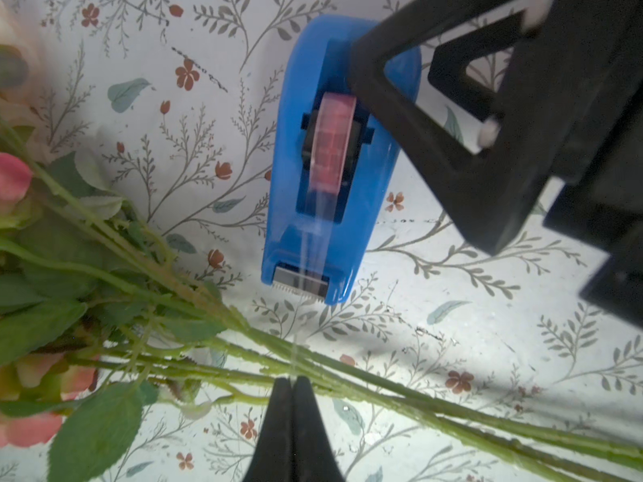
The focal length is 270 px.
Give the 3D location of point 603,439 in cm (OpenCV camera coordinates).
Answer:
(14.0, 9.3, 14.9)

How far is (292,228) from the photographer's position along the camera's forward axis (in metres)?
0.126

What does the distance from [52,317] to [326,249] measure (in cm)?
13.8

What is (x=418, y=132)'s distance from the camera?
0.270 feet

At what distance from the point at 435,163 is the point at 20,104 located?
24.8 cm

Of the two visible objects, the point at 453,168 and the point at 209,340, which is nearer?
the point at 453,168

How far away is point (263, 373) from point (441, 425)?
0.096 metres

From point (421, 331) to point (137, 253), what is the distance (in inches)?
6.29

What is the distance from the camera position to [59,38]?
0.163m

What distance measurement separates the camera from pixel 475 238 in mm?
74

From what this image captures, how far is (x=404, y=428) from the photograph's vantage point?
16.0cm

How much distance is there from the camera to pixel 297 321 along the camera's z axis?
162 millimetres

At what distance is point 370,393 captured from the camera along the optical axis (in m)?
0.147

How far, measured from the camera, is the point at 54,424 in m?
0.132

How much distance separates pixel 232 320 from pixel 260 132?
0.100 m

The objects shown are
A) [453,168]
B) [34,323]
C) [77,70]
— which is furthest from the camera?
[77,70]

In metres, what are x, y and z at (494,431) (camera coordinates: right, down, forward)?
(0.089, 0.094, 0.150)

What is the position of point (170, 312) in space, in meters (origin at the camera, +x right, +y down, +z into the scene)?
(-0.081, 0.036, 0.138)

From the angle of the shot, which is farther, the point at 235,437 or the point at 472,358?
the point at 235,437

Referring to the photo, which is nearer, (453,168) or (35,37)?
(453,168)

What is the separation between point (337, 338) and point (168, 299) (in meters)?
0.096

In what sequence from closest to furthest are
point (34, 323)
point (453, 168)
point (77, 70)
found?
1. point (453, 168)
2. point (34, 323)
3. point (77, 70)

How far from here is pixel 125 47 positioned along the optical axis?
0.516 ft
